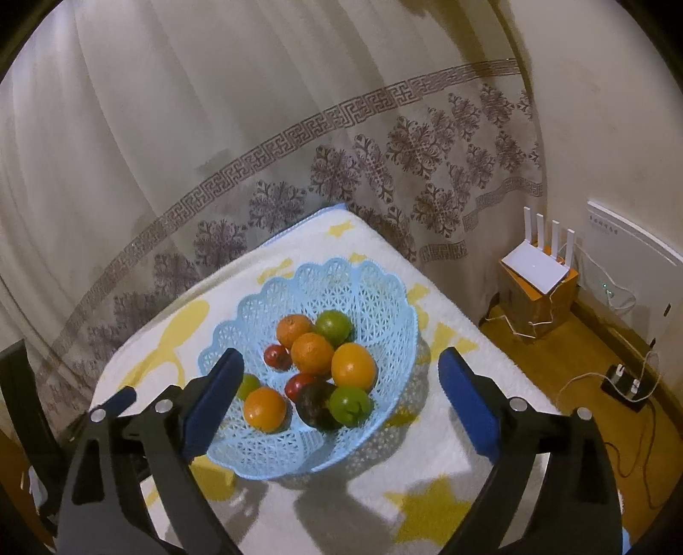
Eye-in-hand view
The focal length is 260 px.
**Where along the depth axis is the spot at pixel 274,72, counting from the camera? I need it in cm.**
40.1 cm

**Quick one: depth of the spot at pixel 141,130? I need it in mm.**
366 mm

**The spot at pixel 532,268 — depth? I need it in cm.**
69.8 cm

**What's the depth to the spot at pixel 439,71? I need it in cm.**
46.7 cm

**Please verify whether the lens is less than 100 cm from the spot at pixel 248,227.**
yes

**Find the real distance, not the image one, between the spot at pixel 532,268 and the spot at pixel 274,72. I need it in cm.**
91.2 cm

